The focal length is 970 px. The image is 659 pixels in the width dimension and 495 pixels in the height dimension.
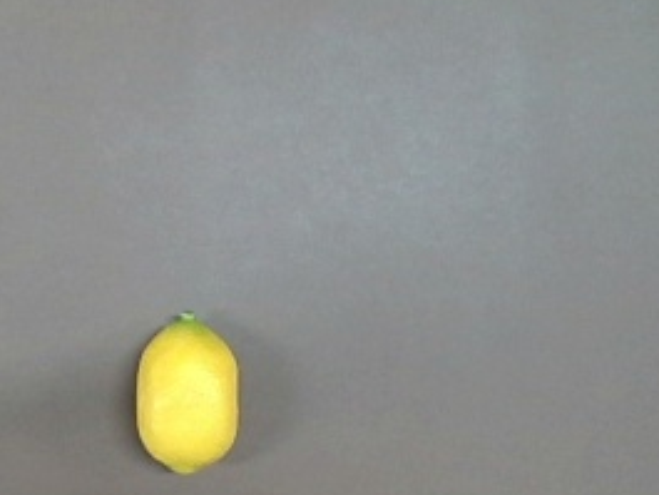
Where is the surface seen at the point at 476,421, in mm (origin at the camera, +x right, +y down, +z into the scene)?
(91, 110, 610)

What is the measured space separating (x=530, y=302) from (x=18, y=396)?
0.323 meters

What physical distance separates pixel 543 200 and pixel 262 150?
6.87 inches

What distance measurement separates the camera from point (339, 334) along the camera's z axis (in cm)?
60.1

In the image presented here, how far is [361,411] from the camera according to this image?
1.971 feet

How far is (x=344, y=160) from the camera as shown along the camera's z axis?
60.4cm

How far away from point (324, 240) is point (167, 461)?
6.54 inches

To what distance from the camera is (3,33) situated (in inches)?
22.83

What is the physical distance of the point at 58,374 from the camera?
1.895ft

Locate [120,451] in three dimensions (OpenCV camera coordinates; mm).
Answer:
(-130, 127, 581)

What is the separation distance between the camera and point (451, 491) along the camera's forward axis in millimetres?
607

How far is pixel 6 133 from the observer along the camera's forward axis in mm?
578

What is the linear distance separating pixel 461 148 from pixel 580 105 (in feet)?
0.250

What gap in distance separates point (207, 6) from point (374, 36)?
0.102 metres

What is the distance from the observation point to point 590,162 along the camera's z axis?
623 mm

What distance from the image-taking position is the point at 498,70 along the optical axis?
2.025ft

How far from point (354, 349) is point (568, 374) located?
0.441 feet

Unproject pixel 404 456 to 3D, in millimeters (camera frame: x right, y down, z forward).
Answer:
(46, 131, 603)
